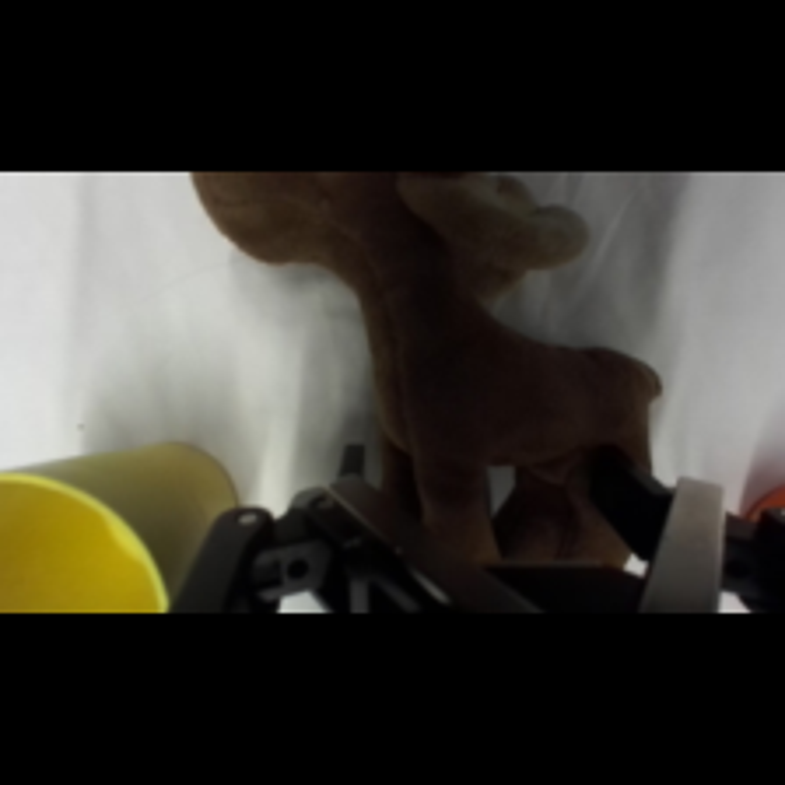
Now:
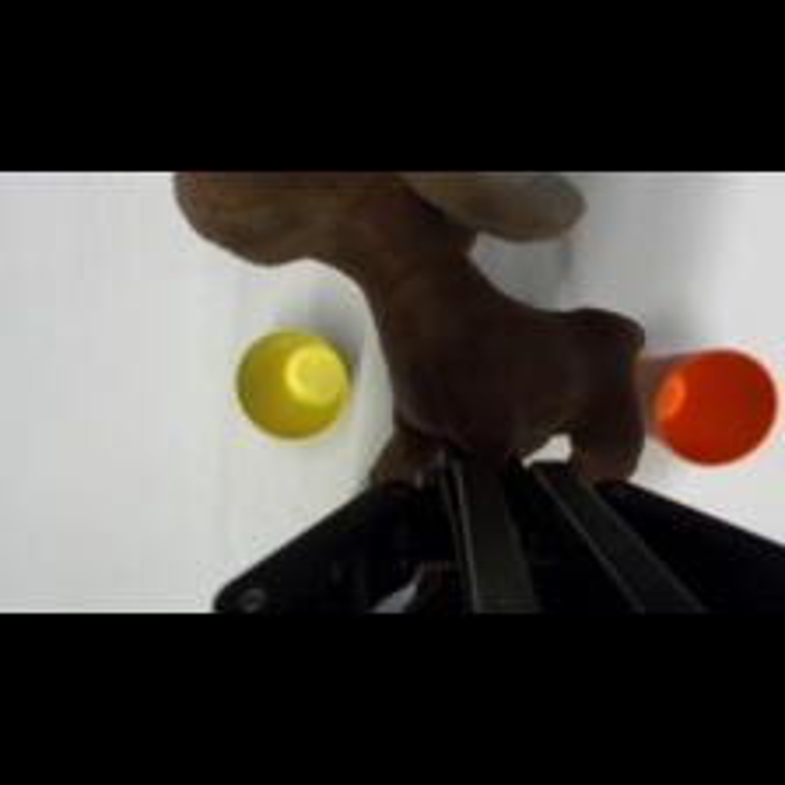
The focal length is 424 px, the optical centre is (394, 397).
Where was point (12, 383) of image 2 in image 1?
out of view
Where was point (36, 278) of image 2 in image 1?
out of view
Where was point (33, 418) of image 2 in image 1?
out of view
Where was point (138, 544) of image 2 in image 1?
out of view
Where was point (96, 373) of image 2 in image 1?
out of view
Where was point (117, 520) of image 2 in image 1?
out of view
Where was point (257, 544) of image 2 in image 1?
out of view
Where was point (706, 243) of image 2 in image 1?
out of view
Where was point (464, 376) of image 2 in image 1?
moved
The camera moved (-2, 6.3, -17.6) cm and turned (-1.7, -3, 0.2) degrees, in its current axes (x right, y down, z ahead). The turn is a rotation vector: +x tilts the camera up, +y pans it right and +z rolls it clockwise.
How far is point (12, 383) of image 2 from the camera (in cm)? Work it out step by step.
Match in image 1: out of view, so can't triangulate
Depth ≈ 38.0 cm
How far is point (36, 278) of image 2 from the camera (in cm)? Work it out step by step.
Match in image 1: out of view, so can't triangulate
Depth ≈ 36.7 cm
